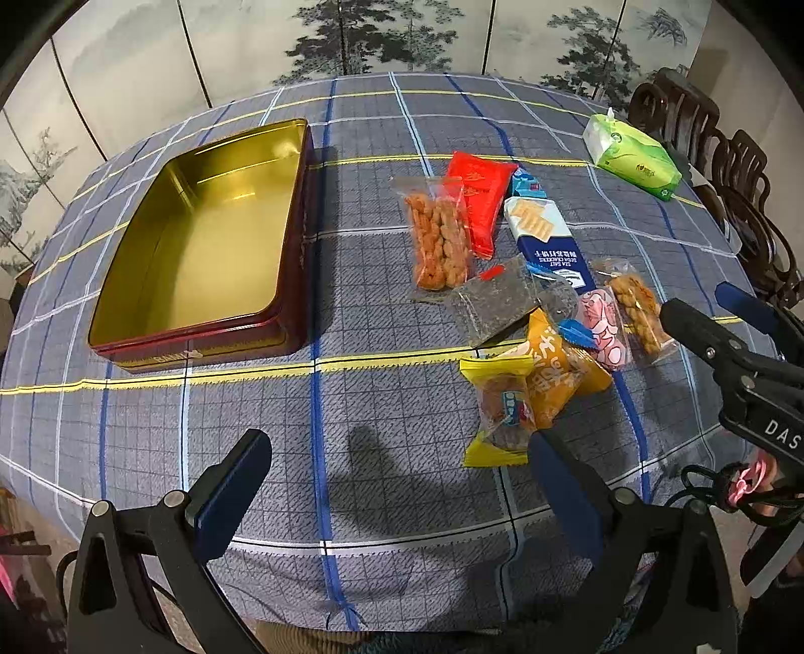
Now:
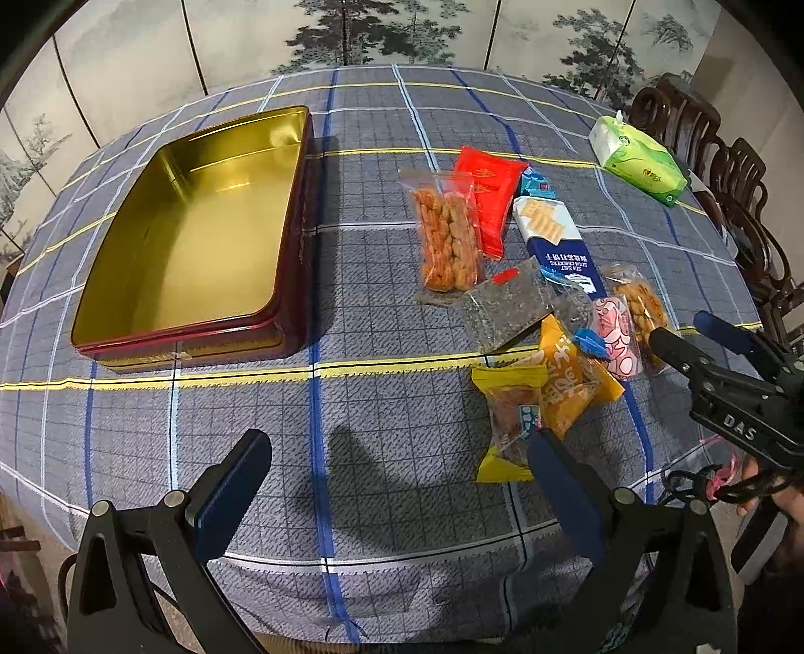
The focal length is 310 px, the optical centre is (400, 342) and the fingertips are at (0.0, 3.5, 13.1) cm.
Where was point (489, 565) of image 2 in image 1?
[480, 550]
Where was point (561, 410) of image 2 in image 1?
[548, 398]
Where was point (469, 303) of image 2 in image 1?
[457, 299]
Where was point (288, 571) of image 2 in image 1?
[288, 553]
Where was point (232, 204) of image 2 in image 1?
[236, 214]
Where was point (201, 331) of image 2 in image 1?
[209, 330]
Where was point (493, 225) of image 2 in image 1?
[483, 225]
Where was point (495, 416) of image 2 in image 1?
[482, 404]
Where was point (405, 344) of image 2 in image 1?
[399, 340]
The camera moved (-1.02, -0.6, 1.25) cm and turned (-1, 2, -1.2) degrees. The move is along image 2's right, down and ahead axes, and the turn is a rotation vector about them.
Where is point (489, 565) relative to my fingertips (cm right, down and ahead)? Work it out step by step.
Same point in image 1: (480, 550)
Lens distortion: too large to triangulate
Depth by eye: about 12.8 cm
Right of the camera: about 4.7 cm
Down from the camera: about 11.8 cm
Offset = (right, down, depth) - fingertips = (4.7, 11.8, 12.8) - (0.0, 3.5, 13.1) = (4.7, 8.3, -0.3) cm
Between the fingers? no
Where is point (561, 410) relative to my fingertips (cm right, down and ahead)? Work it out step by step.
Same point in image 1: (548, 398)
Lens distortion: too large to triangulate
Depth by eye: about 14.5 cm
Right of the camera: about 8.5 cm
Down from the camera: about 3.6 cm
Offset = (right, down, depth) - fingertips = (8.5, 3.6, 14.5) - (0.0, 3.5, 13.1) = (8.5, 0.1, 1.4) cm
Between the fingers? no
